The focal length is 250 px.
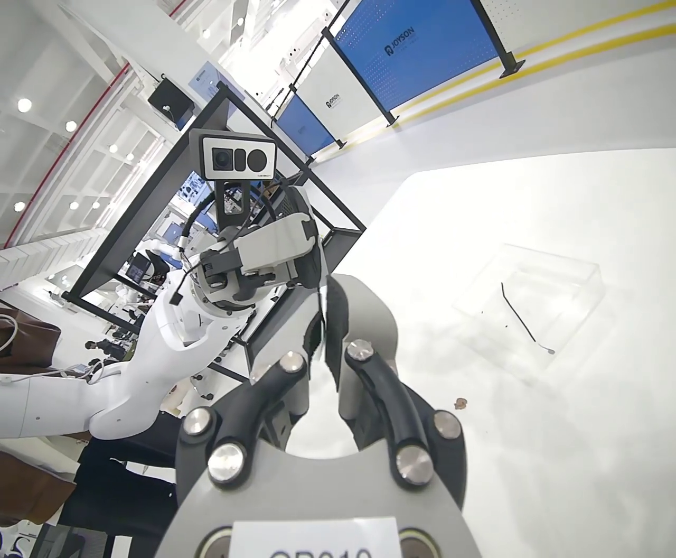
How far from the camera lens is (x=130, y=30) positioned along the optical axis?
226.8cm

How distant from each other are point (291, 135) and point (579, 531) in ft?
12.954

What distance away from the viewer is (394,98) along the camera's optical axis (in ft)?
6.624

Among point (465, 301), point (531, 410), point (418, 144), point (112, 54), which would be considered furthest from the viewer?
point (112, 54)

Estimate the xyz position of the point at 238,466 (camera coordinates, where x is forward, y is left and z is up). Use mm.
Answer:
(59, 21, -44)

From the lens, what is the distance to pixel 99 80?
336.7 centimetres

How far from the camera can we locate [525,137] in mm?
1193

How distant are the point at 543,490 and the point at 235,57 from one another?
6426mm

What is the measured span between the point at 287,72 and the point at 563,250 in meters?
6.110

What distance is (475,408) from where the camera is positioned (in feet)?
0.796

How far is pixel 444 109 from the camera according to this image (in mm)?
1907

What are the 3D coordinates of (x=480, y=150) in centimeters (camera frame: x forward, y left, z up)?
(138.5, -85.9, 70.4)

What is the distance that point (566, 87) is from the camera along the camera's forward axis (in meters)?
1.146

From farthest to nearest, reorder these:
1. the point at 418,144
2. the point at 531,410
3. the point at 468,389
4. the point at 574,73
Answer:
the point at 418,144, the point at 574,73, the point at 468,389, the point at 531,410

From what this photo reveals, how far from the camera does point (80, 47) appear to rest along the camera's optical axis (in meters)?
2.700

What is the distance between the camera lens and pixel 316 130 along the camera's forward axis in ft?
10.013

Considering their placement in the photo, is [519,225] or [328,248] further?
[328,248]

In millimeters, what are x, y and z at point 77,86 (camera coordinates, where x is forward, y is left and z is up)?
(3130, 3346, 2550)

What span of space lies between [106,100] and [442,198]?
5133 millimetres

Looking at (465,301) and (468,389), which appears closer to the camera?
(468,389)

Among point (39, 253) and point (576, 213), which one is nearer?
point (576, 213)

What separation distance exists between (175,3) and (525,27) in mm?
4270

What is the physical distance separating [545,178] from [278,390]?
430mm
